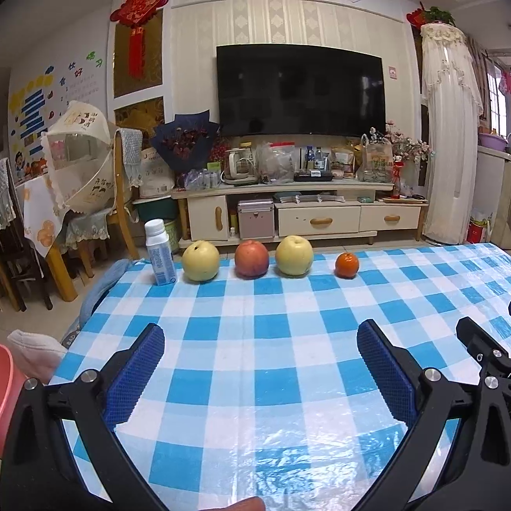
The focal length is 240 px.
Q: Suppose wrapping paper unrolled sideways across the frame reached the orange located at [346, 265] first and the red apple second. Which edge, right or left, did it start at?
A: right
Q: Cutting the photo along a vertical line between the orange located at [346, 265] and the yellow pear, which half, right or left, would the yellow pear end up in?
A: left
